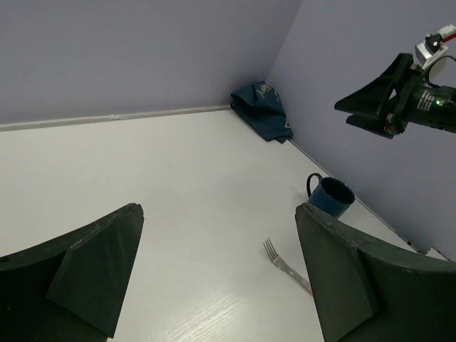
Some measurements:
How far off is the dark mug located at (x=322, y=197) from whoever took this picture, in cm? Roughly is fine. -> 64 centimeters or so.
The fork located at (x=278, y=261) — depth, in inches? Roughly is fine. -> That's 22 inches.
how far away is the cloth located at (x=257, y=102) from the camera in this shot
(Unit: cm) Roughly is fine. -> The camera is 89 centimeters from the cloth located at (x=257, y=102).
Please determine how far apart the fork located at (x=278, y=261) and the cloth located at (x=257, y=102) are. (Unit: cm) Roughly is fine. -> It comes to 53 centimeters.
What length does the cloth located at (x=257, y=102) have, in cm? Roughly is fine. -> Approximately 23 centimeters.
